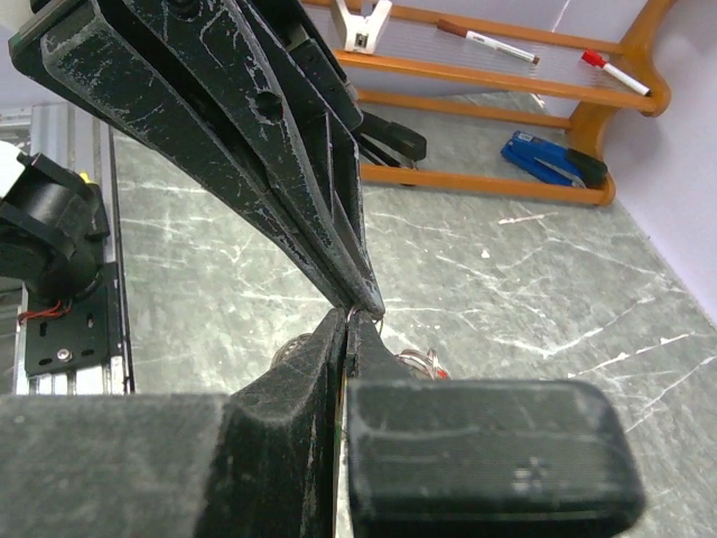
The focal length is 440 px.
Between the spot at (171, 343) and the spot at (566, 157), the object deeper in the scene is the spot at (566, 157).
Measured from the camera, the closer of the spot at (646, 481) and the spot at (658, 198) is the spot at (646, 481).
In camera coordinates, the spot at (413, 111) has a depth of 72.6 centimeters.
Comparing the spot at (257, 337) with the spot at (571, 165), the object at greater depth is the spot at (571, 165).
